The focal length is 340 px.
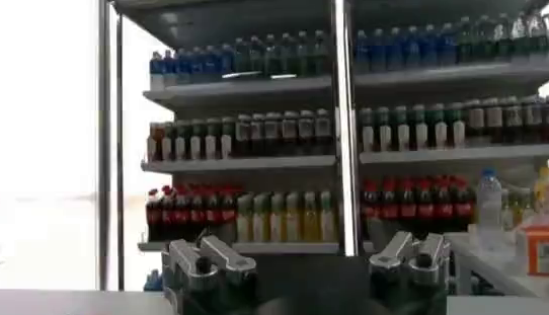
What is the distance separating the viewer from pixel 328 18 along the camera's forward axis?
63.57 inches

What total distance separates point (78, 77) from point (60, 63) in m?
0.182

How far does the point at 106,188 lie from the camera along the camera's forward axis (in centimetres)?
230.6

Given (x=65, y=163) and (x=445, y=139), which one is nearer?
(x=445, y=139)

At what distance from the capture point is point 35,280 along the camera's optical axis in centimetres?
243.6

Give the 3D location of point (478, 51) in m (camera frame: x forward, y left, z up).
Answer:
(1.359, -0.863, 0.449)

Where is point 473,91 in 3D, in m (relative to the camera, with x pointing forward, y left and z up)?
(1.520, -0.939, 0.310)

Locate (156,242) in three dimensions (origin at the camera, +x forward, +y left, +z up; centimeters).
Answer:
(152.1, 52.2, -37.8)

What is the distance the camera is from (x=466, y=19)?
1396mm

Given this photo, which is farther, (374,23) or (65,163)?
(65,163)

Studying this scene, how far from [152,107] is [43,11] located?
1.132m

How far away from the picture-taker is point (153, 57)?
1.663 m

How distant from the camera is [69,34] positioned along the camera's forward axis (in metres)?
2.446

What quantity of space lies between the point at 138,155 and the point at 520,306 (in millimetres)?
2206

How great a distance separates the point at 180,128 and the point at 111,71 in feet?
3.592

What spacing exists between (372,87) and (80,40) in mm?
2103

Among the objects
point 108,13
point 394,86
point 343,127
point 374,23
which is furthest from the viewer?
point 108,13

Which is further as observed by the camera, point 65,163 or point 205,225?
point 65,163

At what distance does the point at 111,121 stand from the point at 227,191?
124.8 centimetres

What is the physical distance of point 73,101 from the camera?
242.2 centimetres

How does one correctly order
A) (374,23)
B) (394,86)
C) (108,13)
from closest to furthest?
(394,86) < (374,23) < (108,13)

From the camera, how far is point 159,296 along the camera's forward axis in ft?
2.247

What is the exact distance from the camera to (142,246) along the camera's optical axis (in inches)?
60.73
